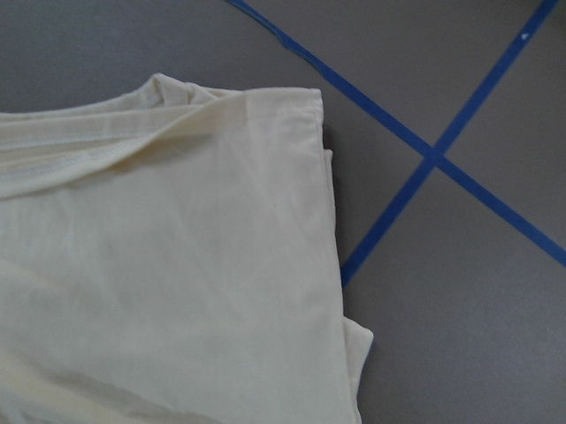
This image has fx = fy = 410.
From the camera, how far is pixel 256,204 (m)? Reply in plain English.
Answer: The camera is separated from pixel 256,204 by 0.286 m.
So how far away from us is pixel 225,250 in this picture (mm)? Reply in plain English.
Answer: Along the camera's viewing axis, pixel 225,250 is 284 mm out.
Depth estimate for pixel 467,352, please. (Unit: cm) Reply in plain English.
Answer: The range from the camera to pixel 467,352 is 28.1 cm.
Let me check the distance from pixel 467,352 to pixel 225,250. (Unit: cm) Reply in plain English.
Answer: The distance separating pixel 467,352 and pixel 225,250 is roughly 18.1 cm.
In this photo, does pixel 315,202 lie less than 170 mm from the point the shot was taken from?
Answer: No.
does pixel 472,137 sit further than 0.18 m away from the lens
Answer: Yes.
